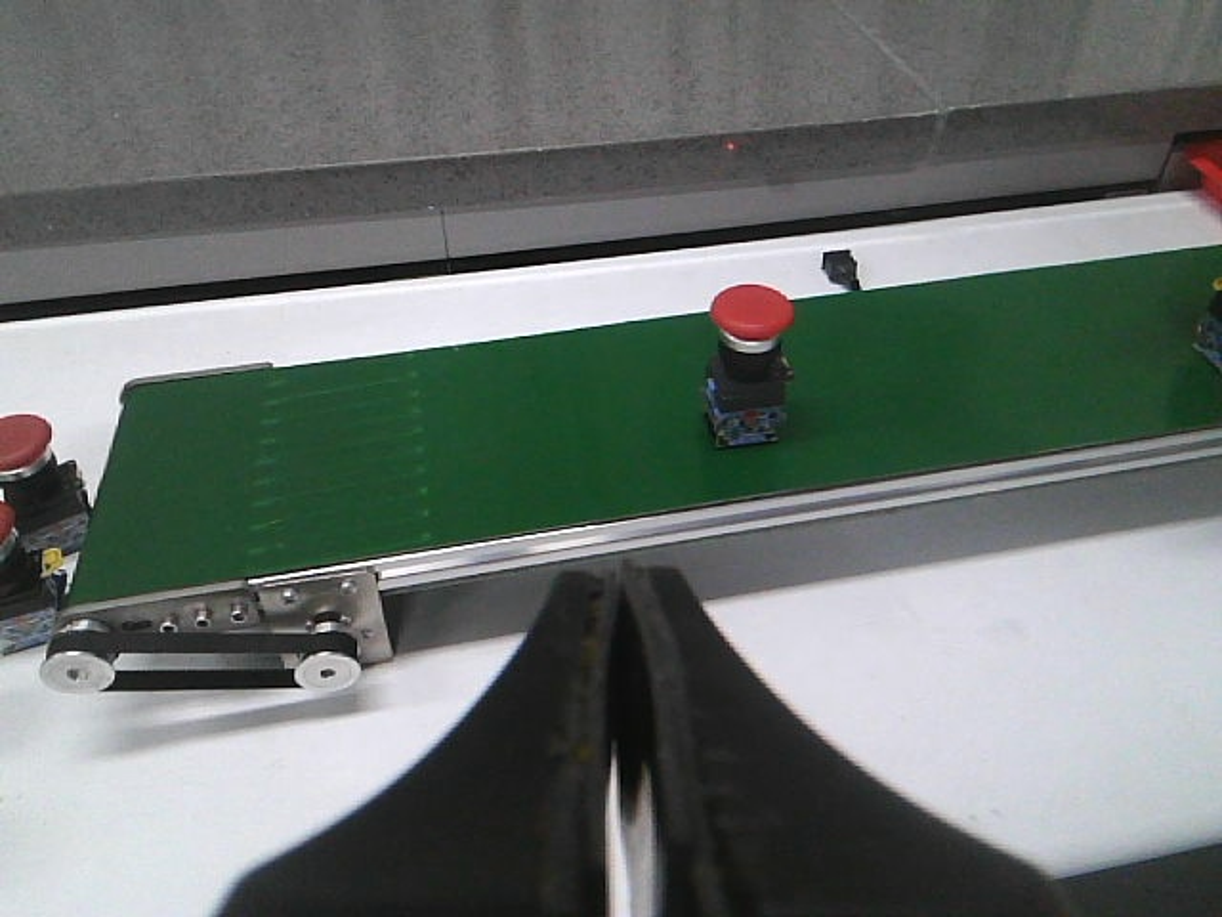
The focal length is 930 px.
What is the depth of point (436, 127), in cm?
67.1
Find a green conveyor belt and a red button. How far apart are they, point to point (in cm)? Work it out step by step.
Green conveyor belt: at (256, 472), depth ≈ 45.4 cm
Red button: at (753, 314), depth ≈ 42.6 cm
Gap in the image plane ≈ 24.7 cm
Depth gap = 45.4 - 42.6 = 2.8 cm
Distance = √(gap in the image plane² + depth gap²) = √(24.7² + 2.8²) = 24.9 cm
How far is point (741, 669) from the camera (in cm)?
9.2
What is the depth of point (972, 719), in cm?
42.5
